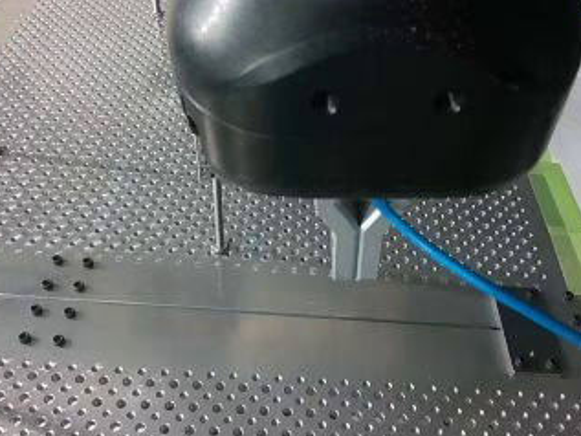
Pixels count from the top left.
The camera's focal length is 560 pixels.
Straight-line distance, the spot at pixel (449, 336) to the spot at pixel (442, 294), in meters? A rough figure will do.
roughly 0.05m
Distance, the spot at pixel (184, 418) to the spot at pixel (140, 305), in meters? A rough figure will do.
roughly 0.13m
does the spot at pixel (449, 336) sit closer to the lens than the spot at pixel (118, 33) does
(yes/no)
yes
Estimate the camera's range to the spot at pixel (442, 294). Report lengths in meters. A rough figure will do.
roughly 0.57m
Compute the depth of the spot at pixel (140, 305) in camera coordinates. Report lengths in meters. A rough figure will do.
roughly 0.54m
The spot at pixel (567, 380) and the spot at pixel (413, 376): distance, in meters? A rough figure will do.
roughly 0.15m
Distance of the spot at pixel (567, 380) from the lens, in meters? A rough figure will do.
roughly 0.52m
Find the distance between the spot at pixel (413, 376) and the camera. Report lengths in meters. A rough figure will do.
roughly 0.51m
